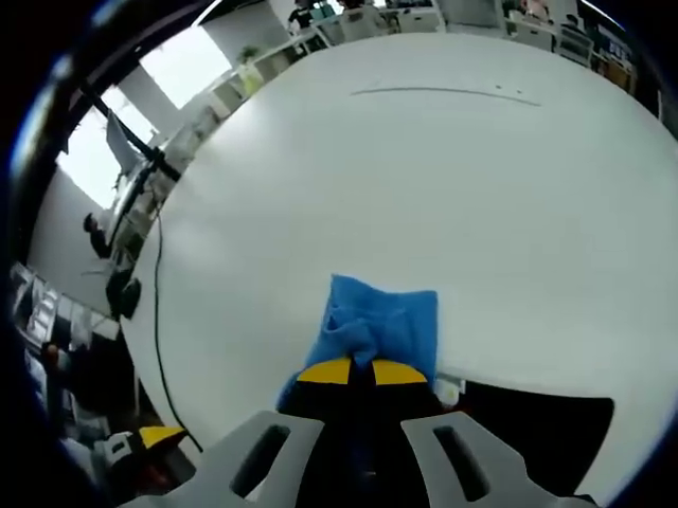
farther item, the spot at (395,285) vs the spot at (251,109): the spot at (251,109)
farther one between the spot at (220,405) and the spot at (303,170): the spot at (303,170)
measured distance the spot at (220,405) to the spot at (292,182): 9.6in
